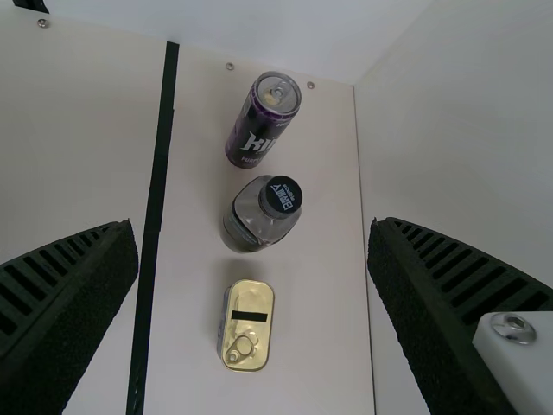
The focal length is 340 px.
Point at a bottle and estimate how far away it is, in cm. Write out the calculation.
Pixel: (260, 221)
Edge pixels: (241, 191), (285, 235)
Size in the image = √((285 - 241)² + (235 - 191)²) = 62 px
True size ≈ 6.5 cm
Depth = focal length × true size / size in the image = 340 × 6.5 / 62 = 35.6 cm
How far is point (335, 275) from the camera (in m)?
0.498
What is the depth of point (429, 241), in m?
0.093
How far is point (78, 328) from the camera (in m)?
0.073
